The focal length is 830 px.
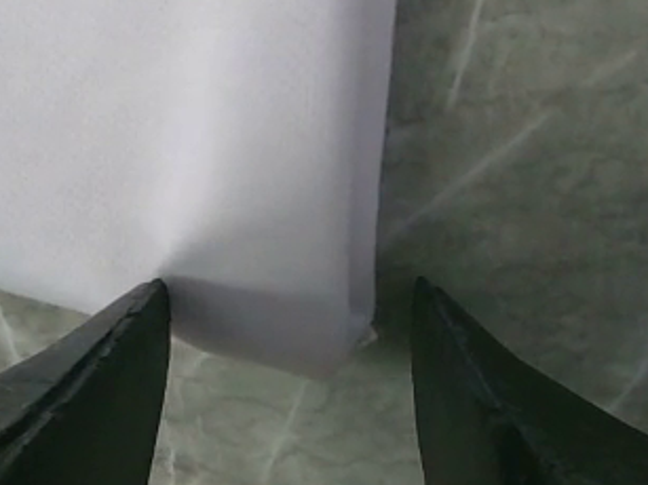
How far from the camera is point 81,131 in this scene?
0.480 ft

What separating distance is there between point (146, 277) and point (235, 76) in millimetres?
45

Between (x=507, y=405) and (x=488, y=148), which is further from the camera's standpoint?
(x=488, y=148)

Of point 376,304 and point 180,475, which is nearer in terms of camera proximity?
point 376,304

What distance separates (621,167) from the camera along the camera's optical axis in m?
0.13

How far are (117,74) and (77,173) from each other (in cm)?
2.2

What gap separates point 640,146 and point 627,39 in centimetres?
1.7

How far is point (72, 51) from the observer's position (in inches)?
5.50

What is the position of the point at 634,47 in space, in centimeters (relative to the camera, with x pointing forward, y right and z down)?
(12.0, 4.5, -2.8)

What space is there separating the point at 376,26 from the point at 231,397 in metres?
0.09

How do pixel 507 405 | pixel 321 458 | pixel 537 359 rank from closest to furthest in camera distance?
pixel 507 405 → pixel 537 359 → pixel 321 458

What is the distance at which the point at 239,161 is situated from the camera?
13.7cm

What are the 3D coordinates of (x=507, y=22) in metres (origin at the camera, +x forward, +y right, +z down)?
(0.124, 0.028, -0.033)

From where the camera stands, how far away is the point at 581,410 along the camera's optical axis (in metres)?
0.09

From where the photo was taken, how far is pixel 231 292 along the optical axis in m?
0.15

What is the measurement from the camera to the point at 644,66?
121 mm

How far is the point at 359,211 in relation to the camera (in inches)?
5.40

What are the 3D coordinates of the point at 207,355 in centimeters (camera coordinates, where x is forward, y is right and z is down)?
(17.5, -2.4, 2.3)

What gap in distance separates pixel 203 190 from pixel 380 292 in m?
0.04

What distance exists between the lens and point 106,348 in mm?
111

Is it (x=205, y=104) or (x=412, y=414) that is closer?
(x=205, y=104)

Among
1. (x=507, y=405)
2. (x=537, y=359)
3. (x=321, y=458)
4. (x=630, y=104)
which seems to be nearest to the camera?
(x=507, y=405)
